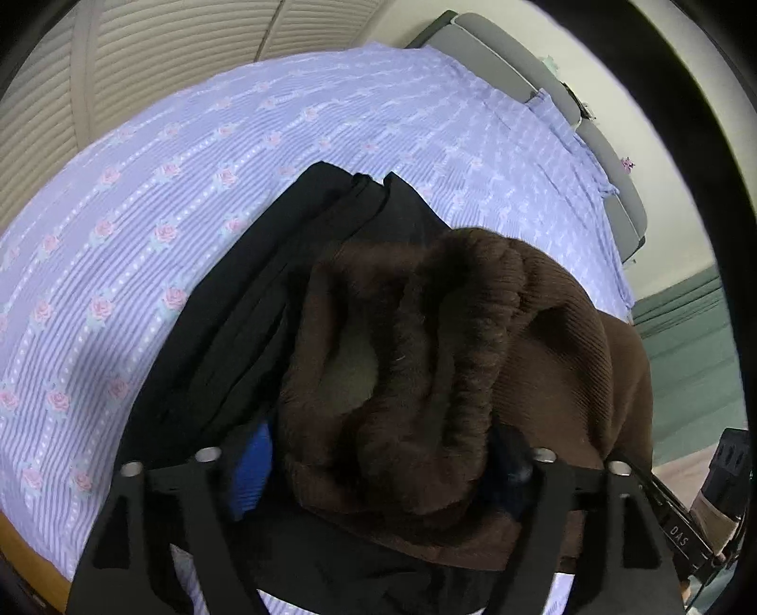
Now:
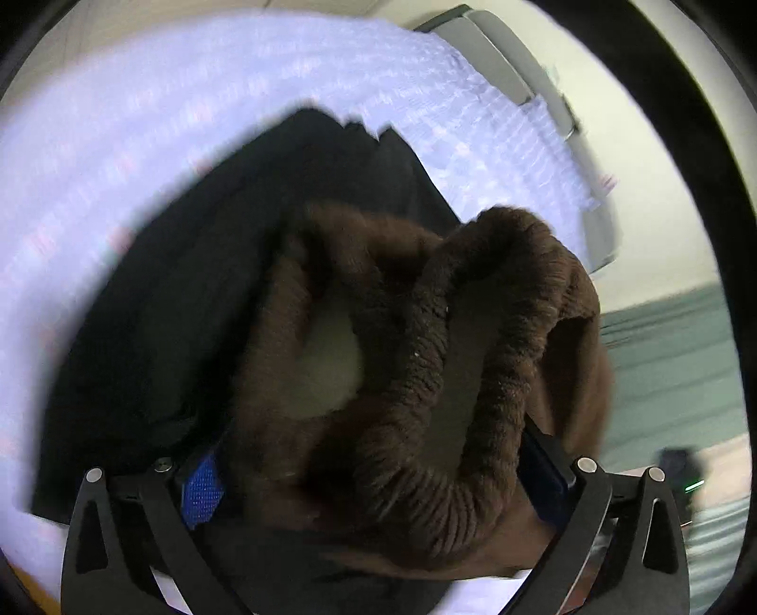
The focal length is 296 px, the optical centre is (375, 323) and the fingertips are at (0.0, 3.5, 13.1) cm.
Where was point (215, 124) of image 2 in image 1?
[240, 184]
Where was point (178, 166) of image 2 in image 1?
[215, 229]
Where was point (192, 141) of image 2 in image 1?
[223, 204]
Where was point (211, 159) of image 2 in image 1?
[244, 219]
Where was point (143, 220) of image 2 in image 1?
[192, 280]
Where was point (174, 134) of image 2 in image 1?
[204, 198]
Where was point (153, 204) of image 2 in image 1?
[199, 265]
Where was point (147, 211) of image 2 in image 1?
[195, 272]
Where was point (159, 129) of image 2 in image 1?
[190, 196]
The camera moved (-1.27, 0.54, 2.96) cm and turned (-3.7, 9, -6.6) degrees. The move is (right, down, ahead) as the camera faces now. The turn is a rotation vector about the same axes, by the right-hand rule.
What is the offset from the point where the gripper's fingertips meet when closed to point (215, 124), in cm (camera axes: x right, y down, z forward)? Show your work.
In image 1: (240, 184)
Lens distortion: too large to triangulate
Estimated depth ≈ 18.7 cm
Right of the camera ≈ -14.2 cm
Down from the camera ≈ -17.6 cm
From the fingertips = (right, down, depth) - fingertips = (-14.2, -17.6, 18.7) - (0.0, 3.5, 13.1) = (-14.2, -21.1, 5.6) cm
Between the fingers? no
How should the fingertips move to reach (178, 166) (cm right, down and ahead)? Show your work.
In image 1: (215, 229)
Lens distortion: too large to triangulate
Estimated depth ≈ 16.3 cm
Right of the camera ≈ -15.0 cm
Down from the camera ≈ -12.0 cm
From the fingertips = (right, down, depth) - fingertips = (-15.0, -12.0, 16.3) - (0.0, 3.5, 13.1) = (-15.0, -15.5, 3.2) cm
Between the fingers? no
